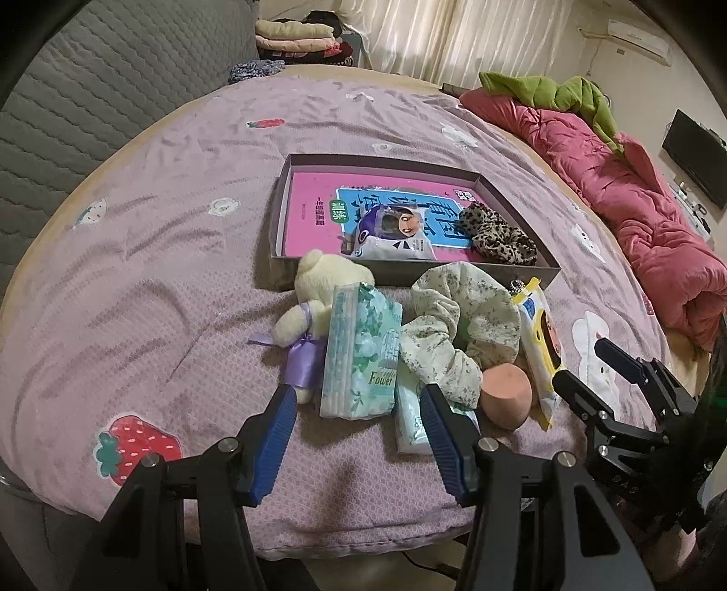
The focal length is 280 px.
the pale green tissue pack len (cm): 7.5
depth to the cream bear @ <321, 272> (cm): 18.3
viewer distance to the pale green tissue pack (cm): 14.8
